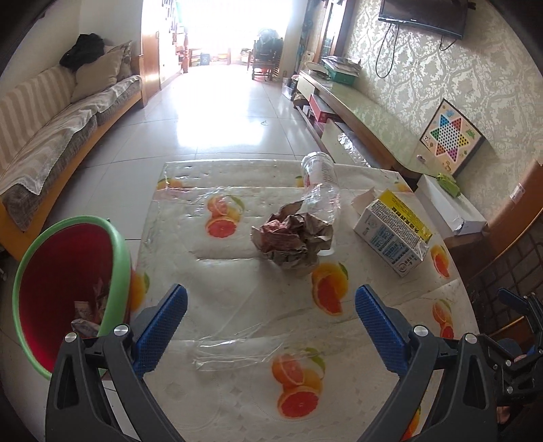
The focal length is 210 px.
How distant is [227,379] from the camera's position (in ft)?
0.533

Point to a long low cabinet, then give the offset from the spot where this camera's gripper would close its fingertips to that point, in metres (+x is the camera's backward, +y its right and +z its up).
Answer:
(367, 115), offset (-0.738, 0.484, 0.612)

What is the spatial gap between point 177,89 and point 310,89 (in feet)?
5.695

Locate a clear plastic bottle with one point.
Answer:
[320, 187]

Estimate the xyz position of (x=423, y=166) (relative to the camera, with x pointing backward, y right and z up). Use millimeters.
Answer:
(-631, 589, 245)

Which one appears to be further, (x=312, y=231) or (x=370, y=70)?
(x=370, y=70)

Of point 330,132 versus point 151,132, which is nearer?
point 330,132

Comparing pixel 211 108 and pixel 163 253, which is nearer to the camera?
pixel 163 253

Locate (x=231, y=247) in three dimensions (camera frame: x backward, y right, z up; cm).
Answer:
(-25.7, -5.0, -2.3)

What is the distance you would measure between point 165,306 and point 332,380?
18.7cm

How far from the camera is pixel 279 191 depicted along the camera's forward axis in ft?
1.095

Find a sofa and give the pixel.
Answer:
[51, 136]

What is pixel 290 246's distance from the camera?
0.721ft

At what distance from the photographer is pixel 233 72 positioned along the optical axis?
270.1 centimetres

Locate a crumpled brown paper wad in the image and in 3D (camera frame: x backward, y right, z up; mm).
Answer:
(293, 237), at (-217, 23, -8)

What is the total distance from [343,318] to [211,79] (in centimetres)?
320.2

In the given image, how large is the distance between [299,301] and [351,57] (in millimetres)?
2019

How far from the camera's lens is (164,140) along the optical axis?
1182 millimetres

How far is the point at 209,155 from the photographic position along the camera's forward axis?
1.118m

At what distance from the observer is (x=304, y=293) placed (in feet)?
0.766

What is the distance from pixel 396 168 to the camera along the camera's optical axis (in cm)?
62.1
